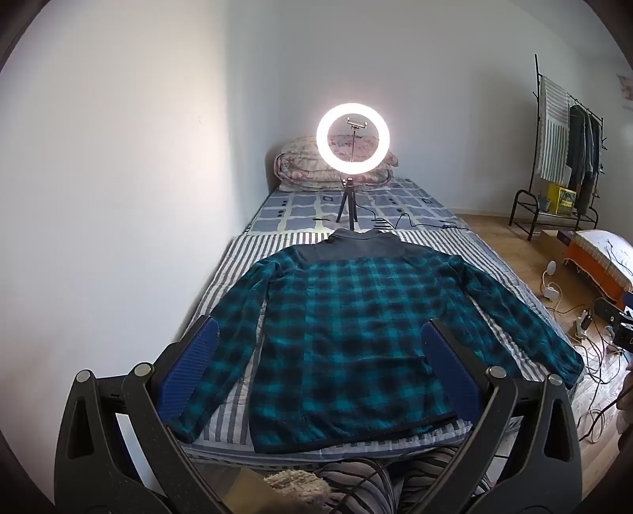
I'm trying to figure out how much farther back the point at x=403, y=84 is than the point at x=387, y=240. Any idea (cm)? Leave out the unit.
69

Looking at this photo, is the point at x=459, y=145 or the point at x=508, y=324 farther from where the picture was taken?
point at x=459, y=145

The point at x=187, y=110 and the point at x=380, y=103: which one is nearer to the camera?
point at x=187, y=110

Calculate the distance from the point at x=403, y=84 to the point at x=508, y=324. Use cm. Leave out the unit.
186

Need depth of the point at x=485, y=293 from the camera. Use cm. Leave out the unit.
53

